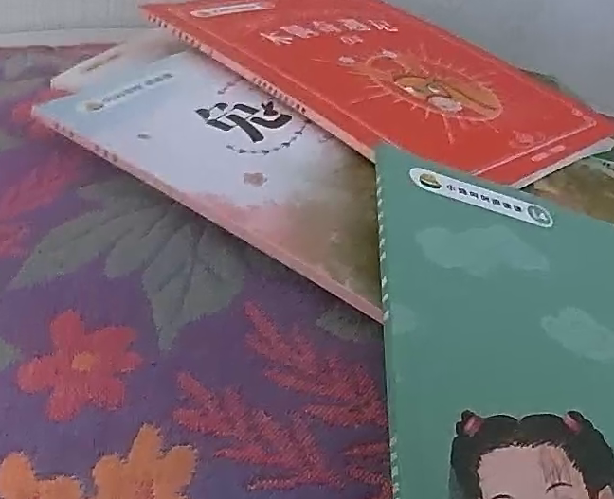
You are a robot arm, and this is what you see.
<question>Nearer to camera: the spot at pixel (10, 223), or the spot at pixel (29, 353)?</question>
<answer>the spot at pixel (29, 353)</answer>
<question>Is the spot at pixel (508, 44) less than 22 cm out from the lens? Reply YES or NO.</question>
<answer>NO</answer>
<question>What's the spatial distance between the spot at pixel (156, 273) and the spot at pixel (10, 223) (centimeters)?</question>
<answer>around 6.2 cm</answer>
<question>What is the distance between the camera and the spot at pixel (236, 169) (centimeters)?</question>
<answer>around 20.4 cm</answer>
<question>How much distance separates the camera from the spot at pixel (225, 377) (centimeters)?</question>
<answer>around 14.8 cm</answer>
